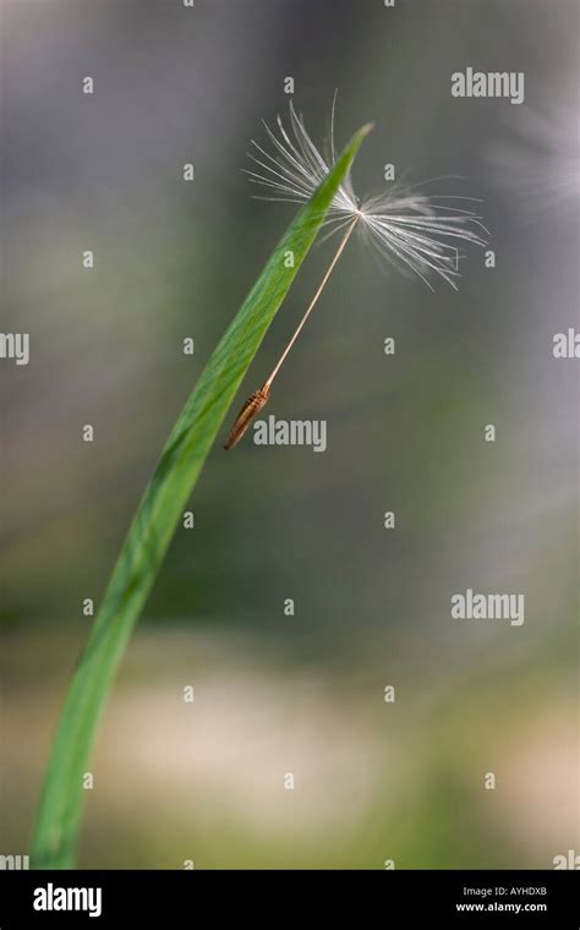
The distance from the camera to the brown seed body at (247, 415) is 6.1cm.
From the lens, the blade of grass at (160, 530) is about 5.1cm away.
